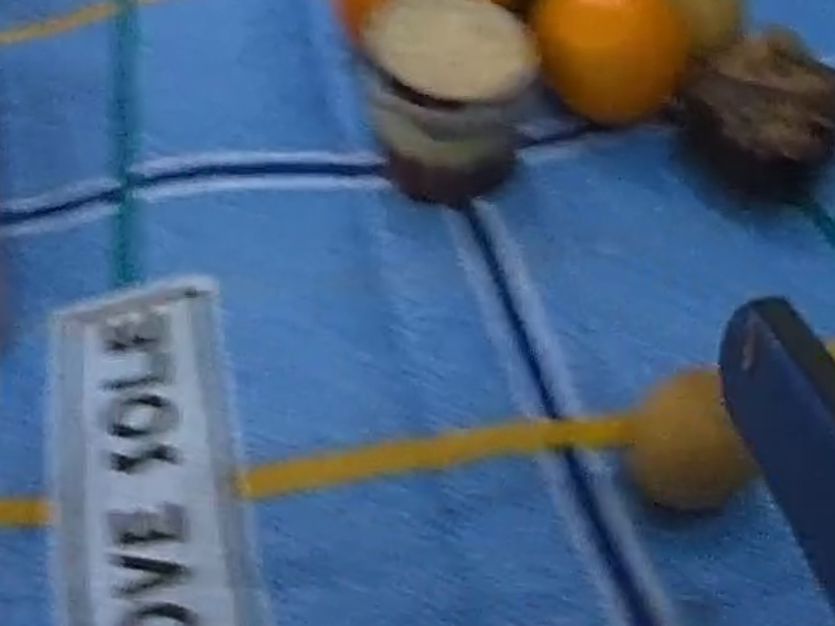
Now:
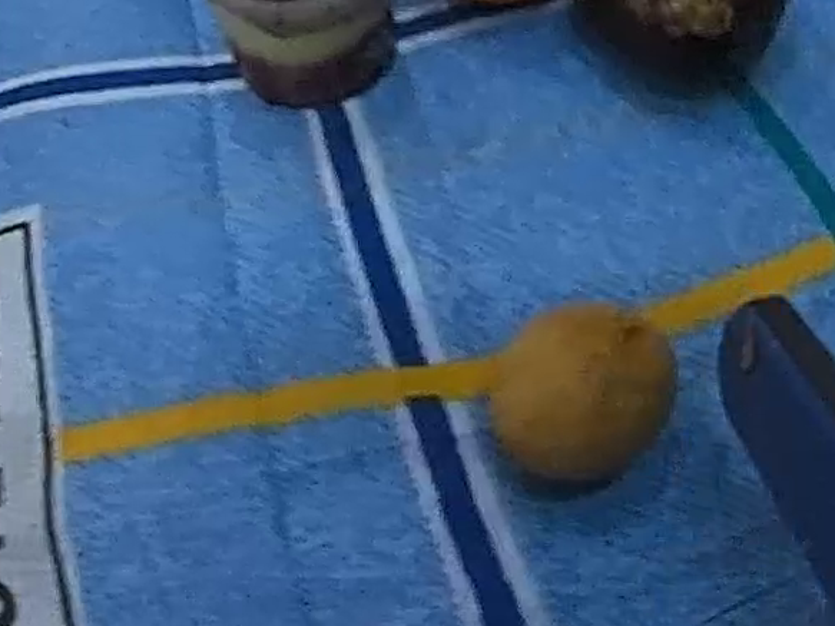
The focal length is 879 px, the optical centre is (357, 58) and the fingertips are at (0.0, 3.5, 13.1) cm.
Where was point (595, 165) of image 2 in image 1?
[694, 261]
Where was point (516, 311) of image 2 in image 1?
[640, 379]
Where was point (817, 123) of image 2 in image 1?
out of view
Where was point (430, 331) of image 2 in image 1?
[571, 393]
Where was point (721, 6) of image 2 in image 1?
[803, 136]
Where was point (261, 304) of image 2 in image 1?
[422, 365]
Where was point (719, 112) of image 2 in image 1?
[791, 222]
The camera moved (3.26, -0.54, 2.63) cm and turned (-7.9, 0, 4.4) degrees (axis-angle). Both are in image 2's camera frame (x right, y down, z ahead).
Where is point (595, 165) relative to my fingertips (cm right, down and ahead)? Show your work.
In image 1: (694, 261)
Lens distortion: too large to triangulate
Estimated depth ≈ 15.5 cm
Right of the camera = (x − centre x) × depth ÷ focal length = (595 − 357) × 15.5 ÷ 879 = 4.2 cm
Down from the camera = (y − centre y) × depth ÷ focal length = (165 − 58) × 15.5 ÷ 879 = 1.9 cm
Offset = (right, down, depth) − fingertips = (4.2, 1.9, 15.5) − (0.0, 3.5, 13.1) = (4.2, -1.6, 2.4) cm
Between the fingers? no
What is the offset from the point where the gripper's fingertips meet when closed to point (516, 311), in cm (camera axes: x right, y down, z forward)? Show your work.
In image 1: (640, 379)
Lens distortion: too large to triangulate
Estimated depth ≈ 13.7 cm
Right of the camera ≈ 2.6 cm
Down from the camera ≈ 4.1 cm
Offset = (right, down, depth) − fingertips = (2.6, 4.1, 13.7) − (0.0, 3.5, 13.1) = (2.6, 0.6, 0.6) cm
Between the fingers? maybe
